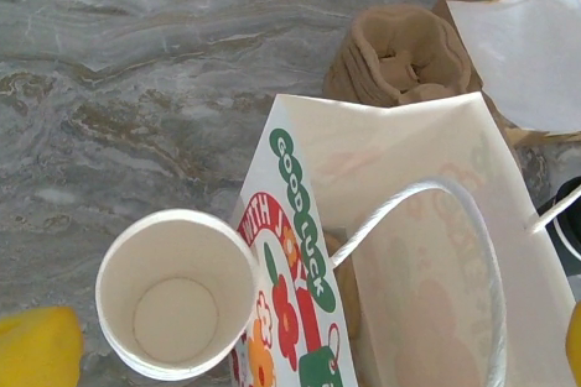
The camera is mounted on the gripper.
[request] For someone behind the camera facing the same way, is the open cup at pixel x=175, y=292 on their right-hand side?
[reply] no
[request] If this image were spun half a turn, would the gripper appear right of the open cup at pixel x=175, y=292?
[reply] no
